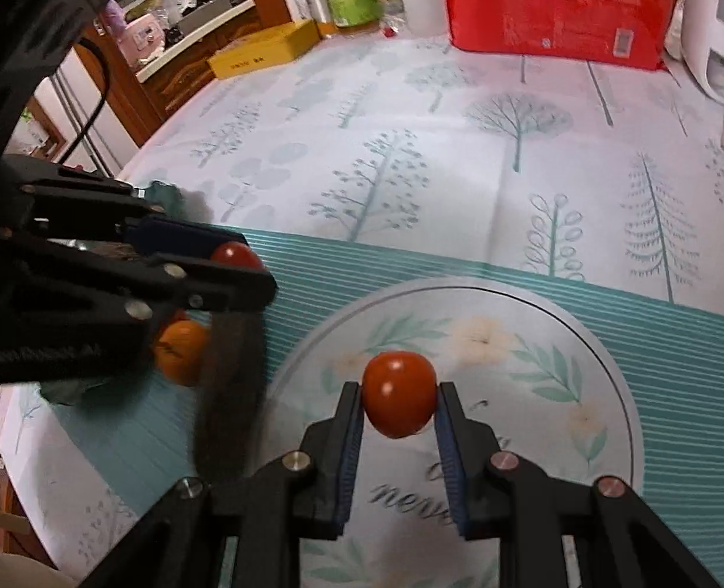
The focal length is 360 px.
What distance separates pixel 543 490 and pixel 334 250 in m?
0.196

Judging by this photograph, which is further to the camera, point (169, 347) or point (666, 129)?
point (666, 129)

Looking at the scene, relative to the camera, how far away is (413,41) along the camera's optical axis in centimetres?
41.1

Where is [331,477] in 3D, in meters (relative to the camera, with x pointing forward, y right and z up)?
(0.075, -0.008, -0.042)

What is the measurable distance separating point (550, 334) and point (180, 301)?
16.8 centimetres

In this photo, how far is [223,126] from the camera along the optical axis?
1.304ft

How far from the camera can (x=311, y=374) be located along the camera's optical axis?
0.630ft

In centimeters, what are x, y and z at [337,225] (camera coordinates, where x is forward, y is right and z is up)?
(24.5, -1.8, 4.7)

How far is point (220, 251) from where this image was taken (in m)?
0.146

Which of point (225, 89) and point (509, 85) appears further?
point (225, 89)

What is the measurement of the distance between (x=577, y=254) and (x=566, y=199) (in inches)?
1.89

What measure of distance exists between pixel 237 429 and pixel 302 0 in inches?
26.61

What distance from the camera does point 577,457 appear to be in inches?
5.19

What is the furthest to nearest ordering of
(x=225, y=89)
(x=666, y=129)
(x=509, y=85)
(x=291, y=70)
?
1. (x=225, y=89)
2. (x=291, y=70)
3. (x=509, y=85)
4. (x=666, y=129)

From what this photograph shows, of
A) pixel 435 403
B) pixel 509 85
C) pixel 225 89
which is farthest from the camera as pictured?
pixel 225 89

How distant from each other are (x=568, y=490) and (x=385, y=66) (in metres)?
0.452

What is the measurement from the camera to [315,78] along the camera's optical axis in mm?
403

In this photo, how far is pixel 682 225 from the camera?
17.2 centimetres

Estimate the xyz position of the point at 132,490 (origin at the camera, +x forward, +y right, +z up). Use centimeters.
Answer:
(18.0, -16.0, -13.1)

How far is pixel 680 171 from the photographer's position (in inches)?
7.59

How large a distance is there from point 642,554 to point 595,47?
475 mm

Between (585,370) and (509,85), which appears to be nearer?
(585,370)

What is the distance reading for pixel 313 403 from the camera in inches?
7.21
